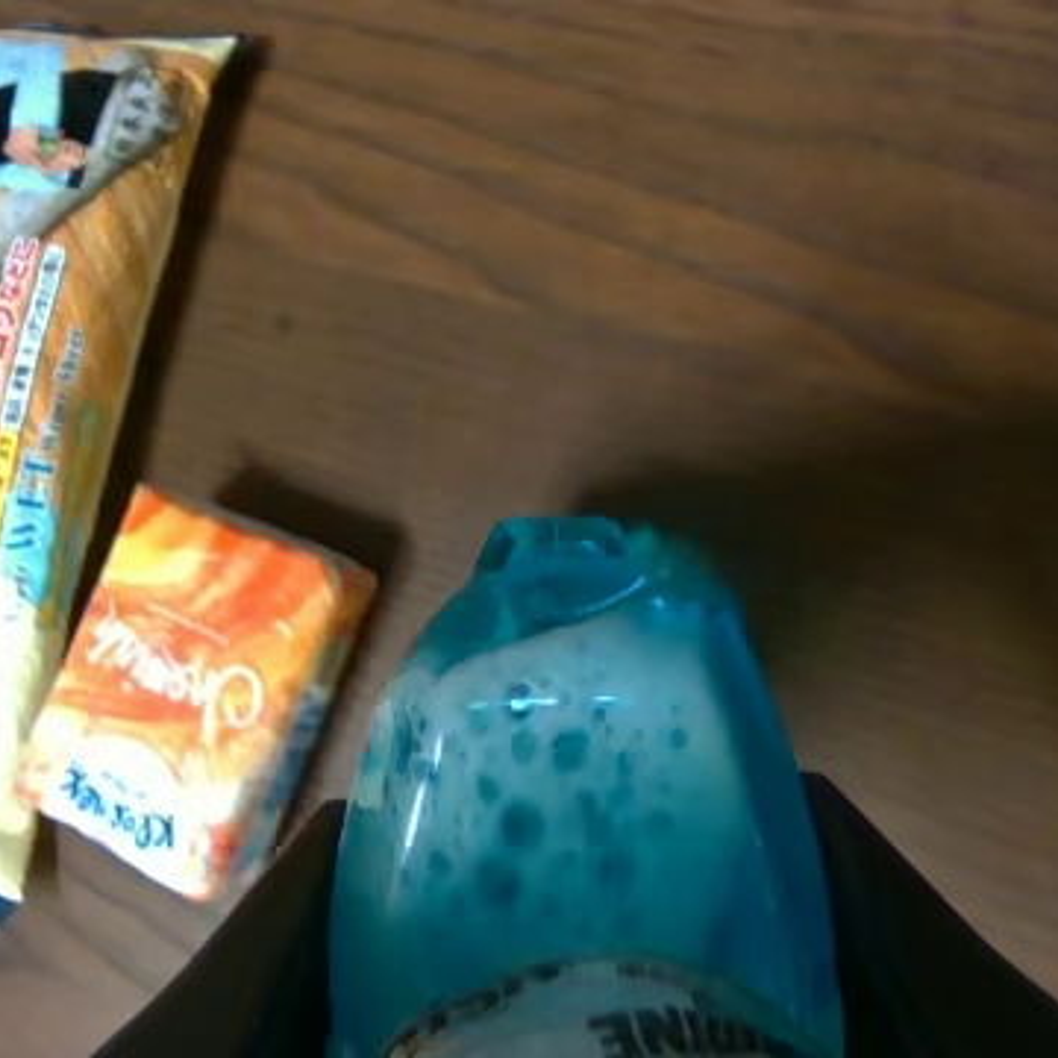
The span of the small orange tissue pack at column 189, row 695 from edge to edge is 5 centimetres.
